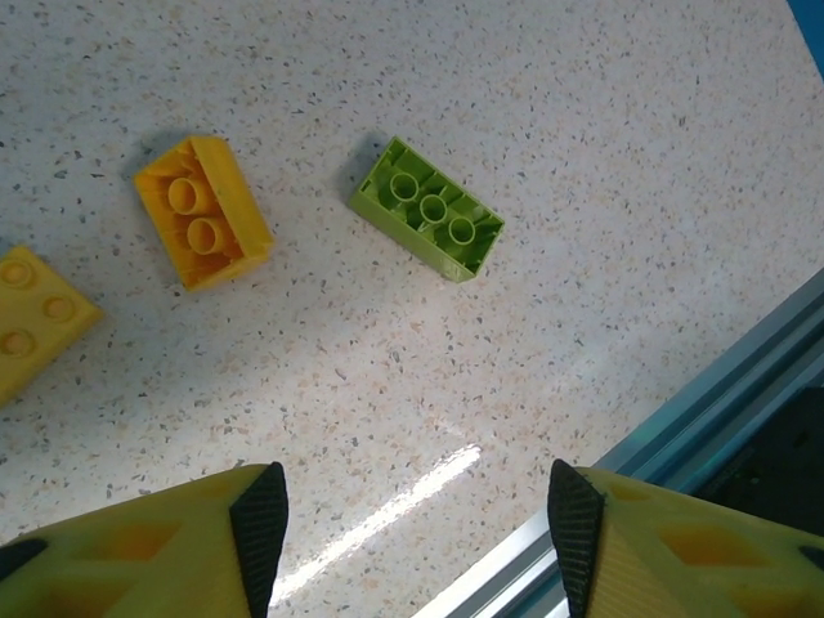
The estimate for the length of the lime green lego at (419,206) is 6 cm.
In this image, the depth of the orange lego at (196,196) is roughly 18 cm.
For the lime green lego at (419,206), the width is 4 cm.
